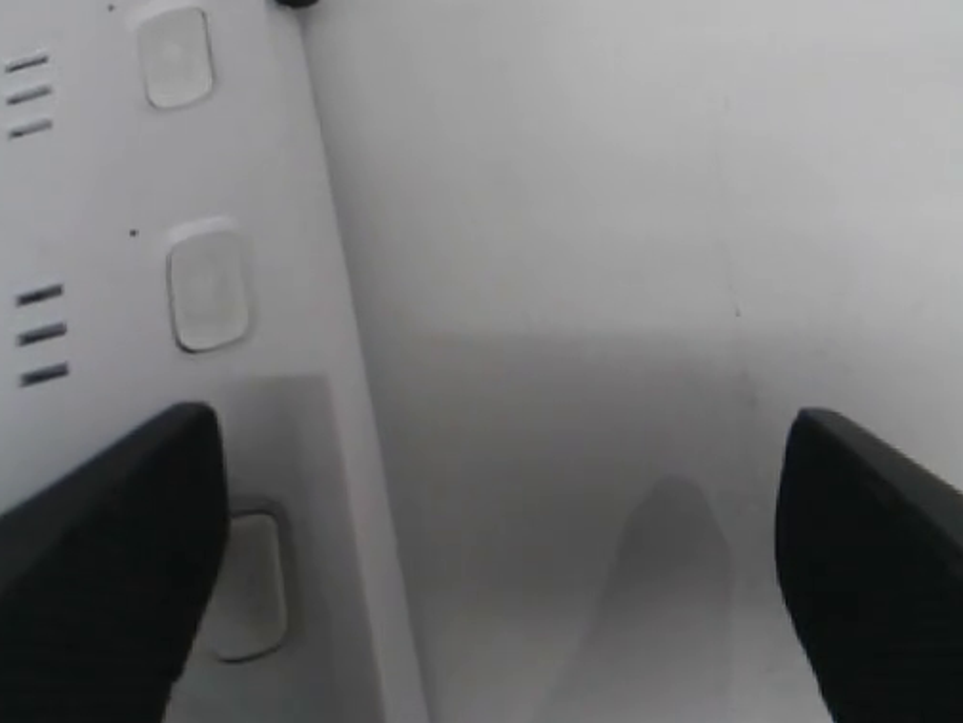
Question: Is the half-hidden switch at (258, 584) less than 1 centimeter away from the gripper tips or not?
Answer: No.

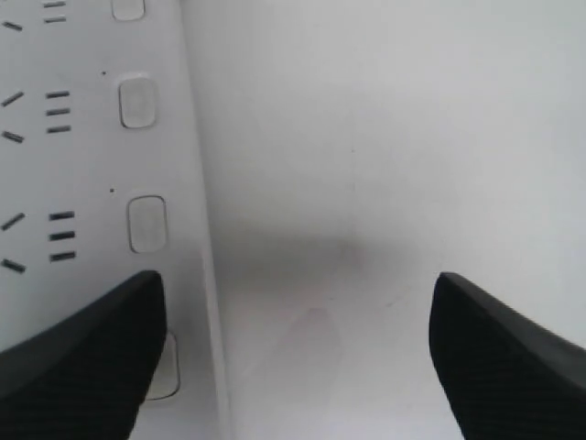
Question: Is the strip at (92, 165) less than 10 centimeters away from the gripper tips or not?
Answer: Yes.

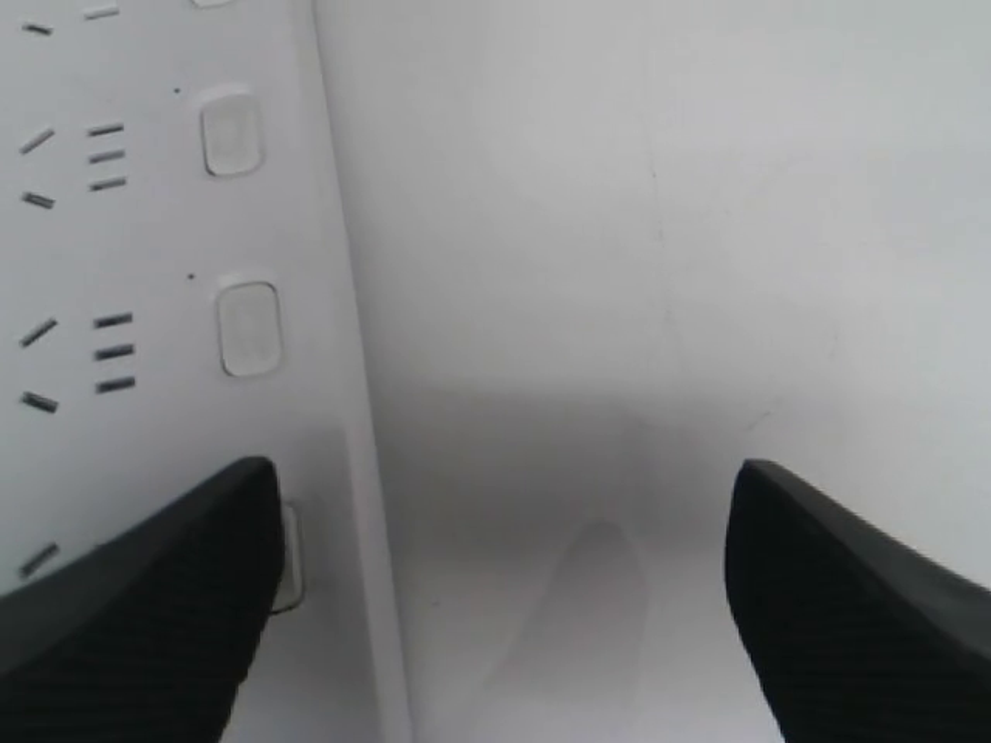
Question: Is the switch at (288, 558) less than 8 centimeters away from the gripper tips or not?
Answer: Yes.

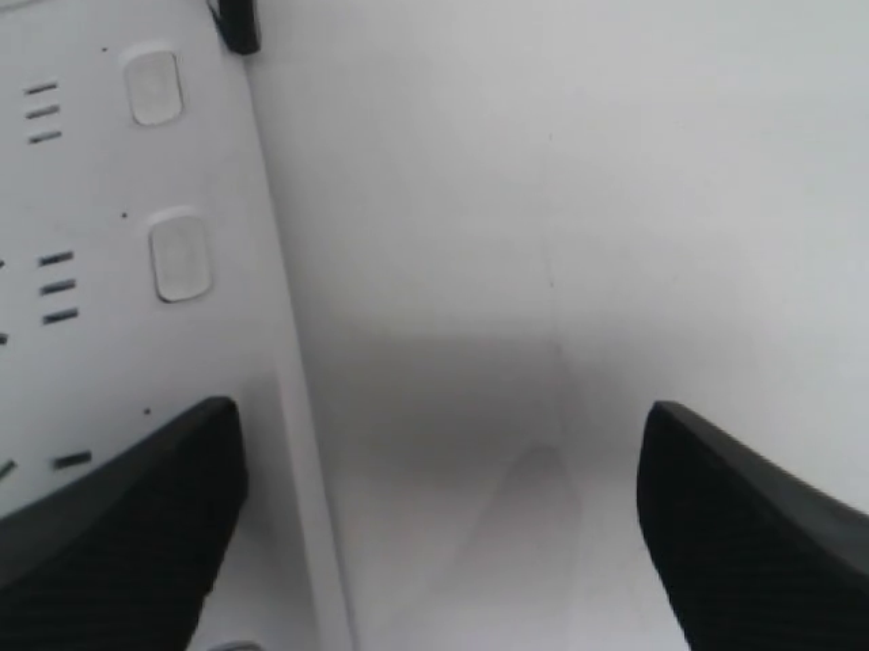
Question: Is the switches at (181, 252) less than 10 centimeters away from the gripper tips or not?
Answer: Yes.

